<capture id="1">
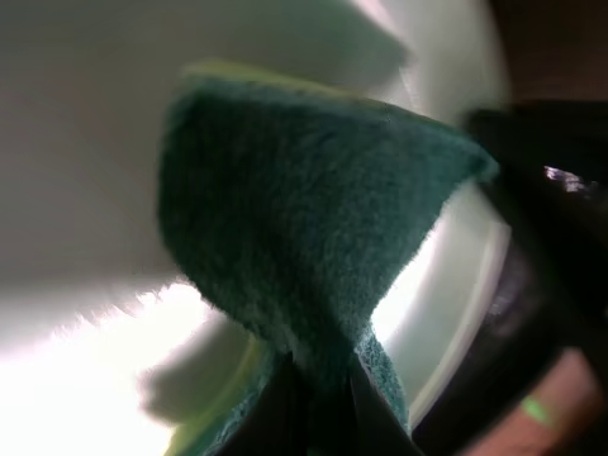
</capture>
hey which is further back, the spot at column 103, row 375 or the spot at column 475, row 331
spot at column 475, row 331
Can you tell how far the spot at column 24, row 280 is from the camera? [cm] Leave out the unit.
9.3
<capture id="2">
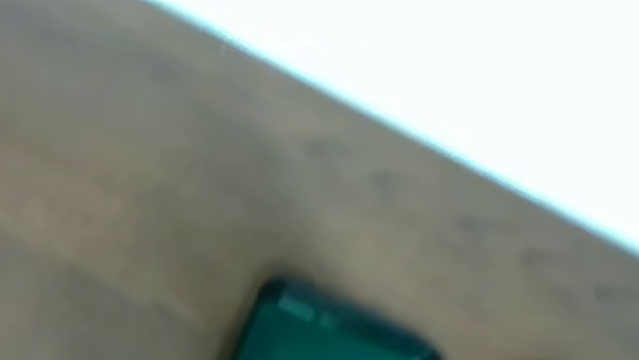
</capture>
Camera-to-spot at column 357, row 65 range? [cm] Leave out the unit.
67.8
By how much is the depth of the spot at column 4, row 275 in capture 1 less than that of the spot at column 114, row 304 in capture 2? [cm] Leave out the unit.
40.3
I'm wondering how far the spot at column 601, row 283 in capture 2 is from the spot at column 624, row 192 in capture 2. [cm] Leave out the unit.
11.9
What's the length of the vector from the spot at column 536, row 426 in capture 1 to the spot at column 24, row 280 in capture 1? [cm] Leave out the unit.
27.7
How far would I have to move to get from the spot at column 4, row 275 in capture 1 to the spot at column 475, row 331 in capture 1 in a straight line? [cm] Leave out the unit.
17.0
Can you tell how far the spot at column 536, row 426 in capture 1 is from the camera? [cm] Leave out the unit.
24.4
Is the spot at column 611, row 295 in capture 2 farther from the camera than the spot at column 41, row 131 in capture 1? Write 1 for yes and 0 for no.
1
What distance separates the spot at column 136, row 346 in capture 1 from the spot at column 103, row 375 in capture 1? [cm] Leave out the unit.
1.1
